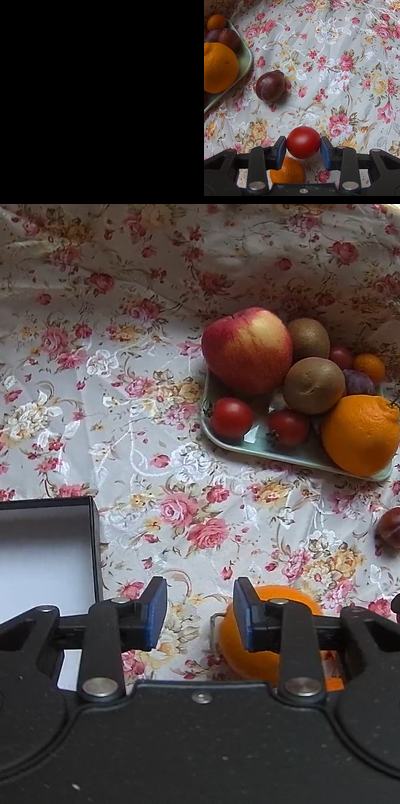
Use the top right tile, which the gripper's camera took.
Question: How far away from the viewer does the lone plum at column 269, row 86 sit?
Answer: Around 18.0 cm

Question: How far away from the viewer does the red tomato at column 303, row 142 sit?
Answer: Around 12.7 cm

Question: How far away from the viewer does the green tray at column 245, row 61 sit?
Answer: Around 22.4 cm

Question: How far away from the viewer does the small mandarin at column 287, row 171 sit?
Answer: Around 15.5 cm

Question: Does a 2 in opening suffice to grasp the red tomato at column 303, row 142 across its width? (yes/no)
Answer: Yes

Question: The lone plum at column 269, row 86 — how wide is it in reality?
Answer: Around 3.7 cm

